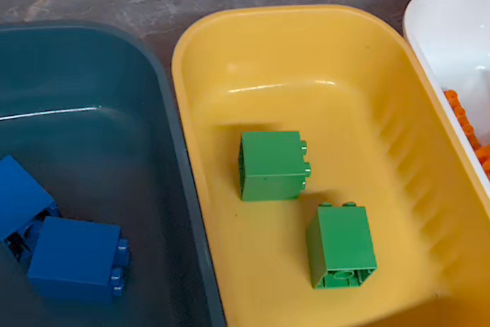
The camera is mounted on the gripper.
If this photo were printed as a transparency, would the squarish blue block at 81,258 appear on the right or left when viewed face-up? -> Left.
Which side of the green block at 274,169, left or right from the camera's view, is farther from the squarish blue block at 81,258 for a hand to reach in? -> Right.
